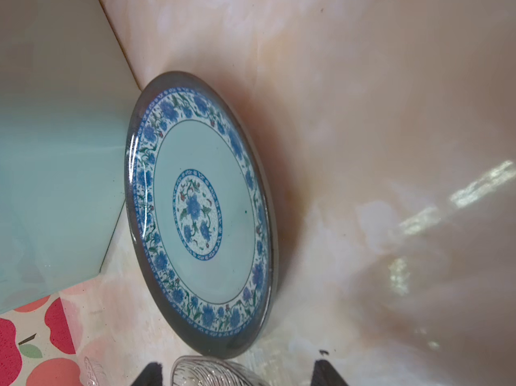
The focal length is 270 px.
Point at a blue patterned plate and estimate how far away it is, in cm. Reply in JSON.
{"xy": [198, 207], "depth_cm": 16.8}
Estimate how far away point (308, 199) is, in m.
0.11
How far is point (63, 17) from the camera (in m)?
0.19
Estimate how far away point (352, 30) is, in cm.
8.8
